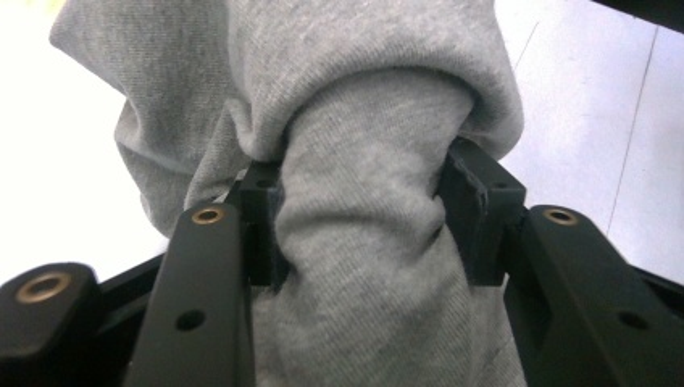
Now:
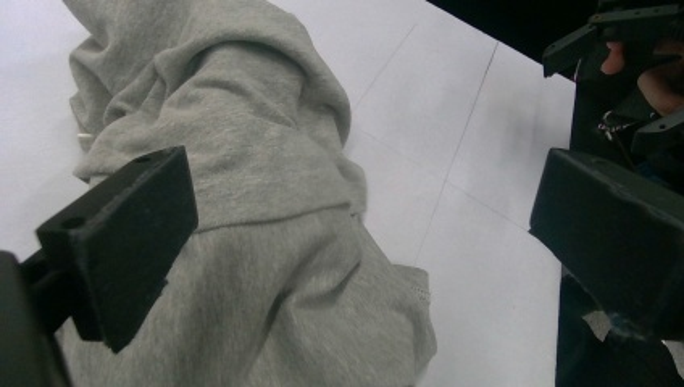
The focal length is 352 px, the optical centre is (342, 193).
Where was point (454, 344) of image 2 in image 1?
out of view
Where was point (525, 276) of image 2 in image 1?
out of view
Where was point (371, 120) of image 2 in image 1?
hidden
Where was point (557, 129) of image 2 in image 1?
out of view
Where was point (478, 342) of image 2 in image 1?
out of view
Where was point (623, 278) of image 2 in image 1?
on the gripper
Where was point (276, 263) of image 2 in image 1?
out of view
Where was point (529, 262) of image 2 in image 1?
out of view
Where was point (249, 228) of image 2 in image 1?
out of view
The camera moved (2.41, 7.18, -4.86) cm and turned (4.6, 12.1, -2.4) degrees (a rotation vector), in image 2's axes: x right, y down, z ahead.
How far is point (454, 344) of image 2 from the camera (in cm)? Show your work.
In image 1: out of view, so can't triangulate
Estimated depth ≈ 21.0 cm
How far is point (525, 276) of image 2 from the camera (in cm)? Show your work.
In image 1: out of view, so can't triangulate
Estimated depth ≈ 25.3 cm
